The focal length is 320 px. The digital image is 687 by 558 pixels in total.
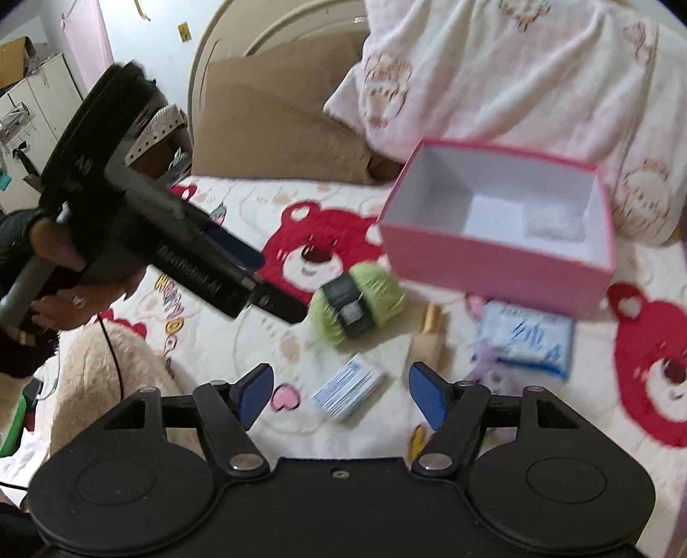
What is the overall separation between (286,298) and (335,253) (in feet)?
1.035

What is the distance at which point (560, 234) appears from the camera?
0.387 metres

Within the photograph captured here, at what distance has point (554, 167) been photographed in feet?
1.191

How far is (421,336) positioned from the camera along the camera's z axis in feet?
1.187

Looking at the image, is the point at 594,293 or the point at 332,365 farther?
the point at 332,365

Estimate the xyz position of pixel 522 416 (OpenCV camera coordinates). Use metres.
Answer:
(0.047, 0.031, 0.069)

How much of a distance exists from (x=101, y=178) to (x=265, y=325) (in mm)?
359

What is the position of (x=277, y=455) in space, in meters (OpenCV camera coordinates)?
(-0.072, 0.184, 0.336)

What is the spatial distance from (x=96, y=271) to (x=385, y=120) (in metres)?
0.499

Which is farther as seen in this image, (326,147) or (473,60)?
(326,147)

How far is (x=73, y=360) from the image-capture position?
0.306 meters

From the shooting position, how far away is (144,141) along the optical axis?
3.798 ft

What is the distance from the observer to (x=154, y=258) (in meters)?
0.135

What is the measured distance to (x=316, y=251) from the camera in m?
0.523

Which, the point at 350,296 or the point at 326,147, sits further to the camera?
the point at 326,147

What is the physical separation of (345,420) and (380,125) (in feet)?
1.544

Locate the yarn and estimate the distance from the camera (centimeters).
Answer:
[378, 295], 37.4 centimeters

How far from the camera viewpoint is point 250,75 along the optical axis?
62.5 centimetres
